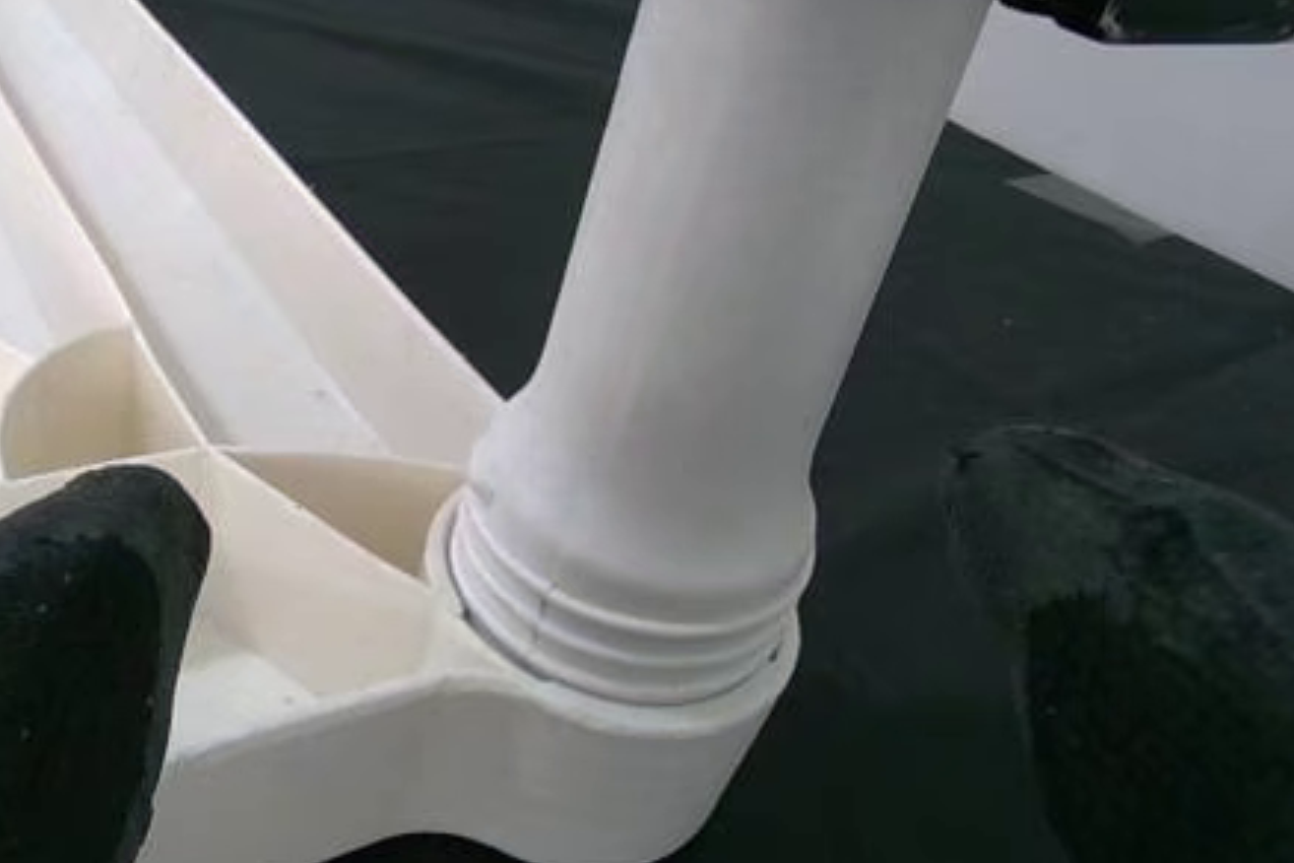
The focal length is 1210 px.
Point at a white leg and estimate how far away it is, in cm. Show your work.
Pixel: (630, 524)
Edge pixels: (579, 234), (860, 326)
Apparent size = sqrt((860 - 579)^2 + (326 - 234)^2) = 296 px
Physical size ≈ 3.7 cm
Depth = focal length * physical size / apparent size = 1210 * 3.7 / 296 = 15.1 cm
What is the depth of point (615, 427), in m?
0.157
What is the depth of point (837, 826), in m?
0.194
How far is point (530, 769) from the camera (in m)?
0.169
